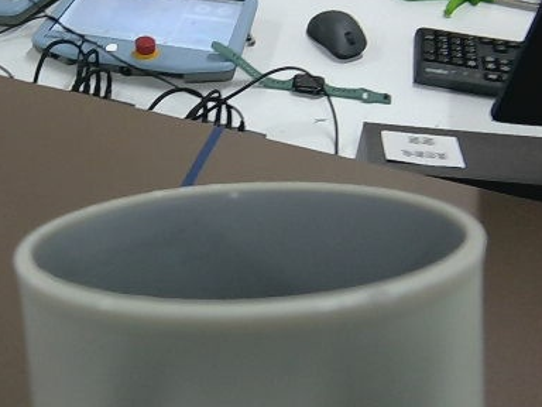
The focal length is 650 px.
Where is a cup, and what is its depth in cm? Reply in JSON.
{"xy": [261, 317], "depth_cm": 10.1}
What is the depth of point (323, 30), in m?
0.977
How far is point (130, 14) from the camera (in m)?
0.987
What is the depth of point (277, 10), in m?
1.068
